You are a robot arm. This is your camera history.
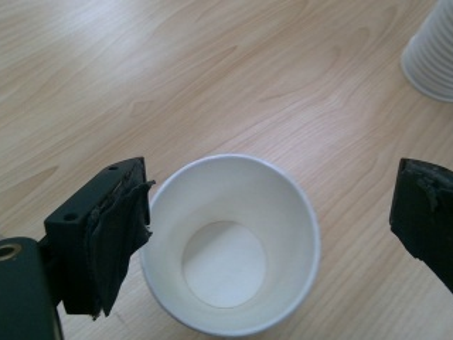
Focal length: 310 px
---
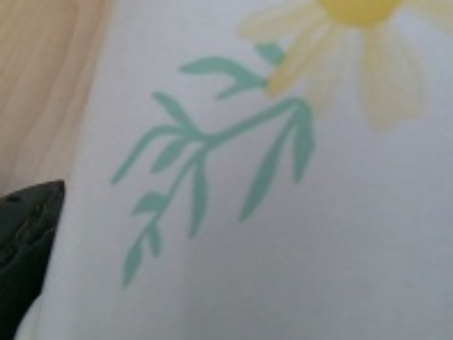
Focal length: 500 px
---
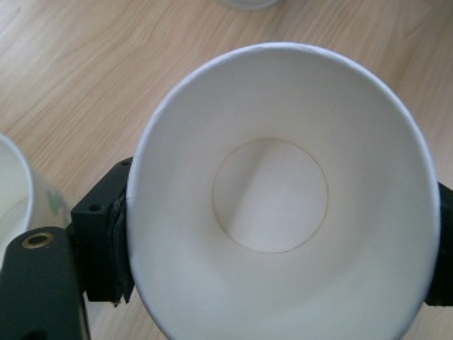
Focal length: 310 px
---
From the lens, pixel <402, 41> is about 25.0 centimeters away.
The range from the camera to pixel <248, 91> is 8.4 centimeters.
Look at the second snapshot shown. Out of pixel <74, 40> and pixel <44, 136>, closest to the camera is pixel <44, 136>.
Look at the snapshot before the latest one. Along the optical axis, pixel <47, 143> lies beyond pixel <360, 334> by 20.3 centimeters.
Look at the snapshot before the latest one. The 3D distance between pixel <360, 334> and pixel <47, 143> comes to 23.1 centimeters.
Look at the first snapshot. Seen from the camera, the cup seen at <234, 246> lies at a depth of 19.9 centimeters.
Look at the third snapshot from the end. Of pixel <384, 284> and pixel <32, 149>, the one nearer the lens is pixel <384, 284>.
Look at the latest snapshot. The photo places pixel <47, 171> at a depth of 20.0 centimeters.
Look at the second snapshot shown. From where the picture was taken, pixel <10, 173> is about 24.2 centimeters away.
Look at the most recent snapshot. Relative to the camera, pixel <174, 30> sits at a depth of 24.3 centimeters.
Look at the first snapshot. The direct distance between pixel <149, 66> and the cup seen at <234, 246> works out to 16.6 centimeters.
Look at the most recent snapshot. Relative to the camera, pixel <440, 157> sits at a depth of 21.6 centimeters.
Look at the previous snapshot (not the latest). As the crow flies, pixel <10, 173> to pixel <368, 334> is 22.6 centimeters.
